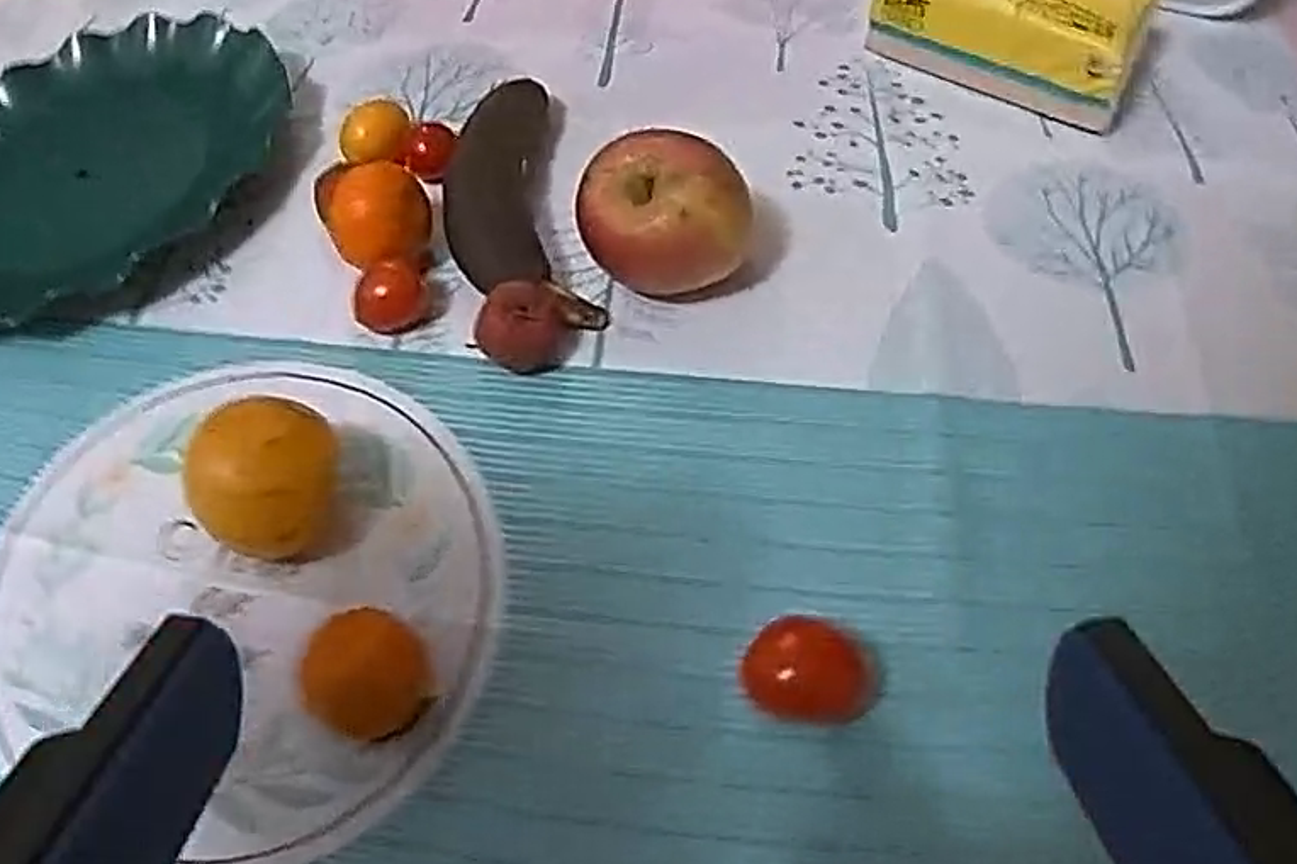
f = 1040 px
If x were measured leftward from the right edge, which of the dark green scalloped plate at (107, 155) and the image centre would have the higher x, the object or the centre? the object
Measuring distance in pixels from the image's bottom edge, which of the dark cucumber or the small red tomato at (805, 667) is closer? the small red tomato
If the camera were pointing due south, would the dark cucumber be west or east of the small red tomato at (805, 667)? east
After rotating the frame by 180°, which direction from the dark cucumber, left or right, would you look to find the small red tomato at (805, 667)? left
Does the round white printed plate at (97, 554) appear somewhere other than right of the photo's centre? yes
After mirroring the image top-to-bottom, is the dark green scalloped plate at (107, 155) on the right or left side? left
